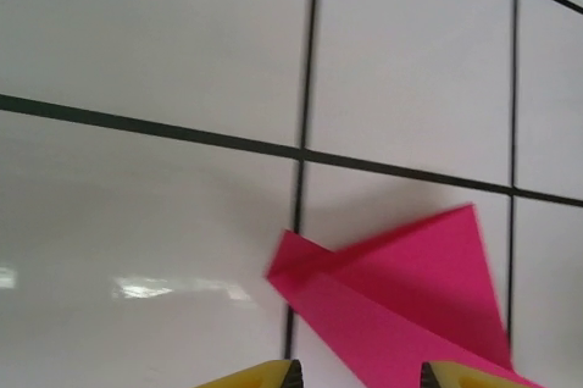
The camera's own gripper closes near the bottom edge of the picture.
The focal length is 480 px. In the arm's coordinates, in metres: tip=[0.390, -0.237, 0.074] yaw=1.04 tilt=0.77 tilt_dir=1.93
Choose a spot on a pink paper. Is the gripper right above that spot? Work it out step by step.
Pink paper: at (399, 300)
Going straight down, the gripper lands at: (251, 338)
Offset right in the picture: about 0.045 m
Offset up in the picture: about 0.010 m
Picture right, in the arm's axes = (cos(yaw), sin(yaw)) = (cos(1.04), sin(1.04)) = (0.506, 0.862)
Picture up, in the arm's axes = (-sin(yaw), cos(yaw)) = (-0.862, 0.506)
Move = offset right * picture right + offset up * picture up = 0.045 * (0.506, 0.862) + 0.010 * (-0.862, 0.506) = (0.014, 0.044) m
Goal = tip + move = (0.390, -0.237) + (0.014, 0.044) = (0.404, -0.193) m
Length of the move = sqrt(0.014^2 + 0.044^2) = 0.046 m
Lined up (within 0.02 m)? 0.046 >= 0.02, so no
